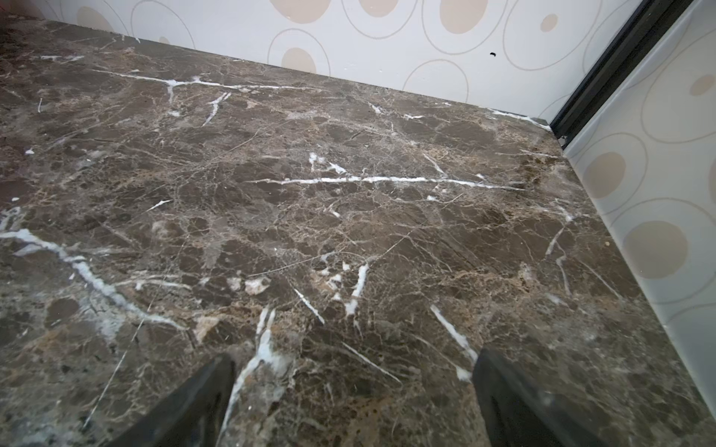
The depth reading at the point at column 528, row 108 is 15.5 in.
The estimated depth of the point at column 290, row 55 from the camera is 15.7 in.
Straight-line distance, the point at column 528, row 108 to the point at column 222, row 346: 19.2 in.
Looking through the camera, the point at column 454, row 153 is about 11.5 in away.
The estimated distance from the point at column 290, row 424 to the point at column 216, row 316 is 2.9 in.
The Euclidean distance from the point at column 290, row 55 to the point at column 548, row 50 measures 14.7 in.
